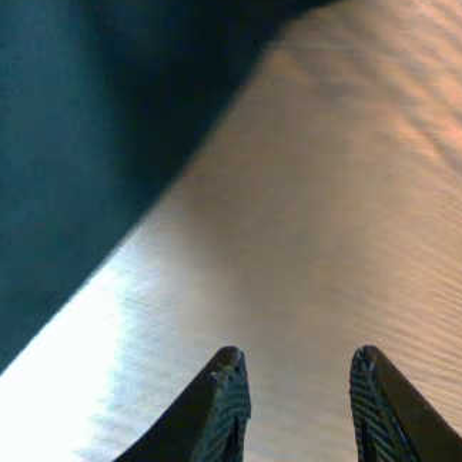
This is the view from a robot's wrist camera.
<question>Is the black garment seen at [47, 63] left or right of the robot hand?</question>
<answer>Left.</answer>
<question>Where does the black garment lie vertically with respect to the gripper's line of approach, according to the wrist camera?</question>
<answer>Up by 4.9 cm.</answer>
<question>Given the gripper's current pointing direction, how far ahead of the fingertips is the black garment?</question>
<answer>~8.2 cm.</answer>
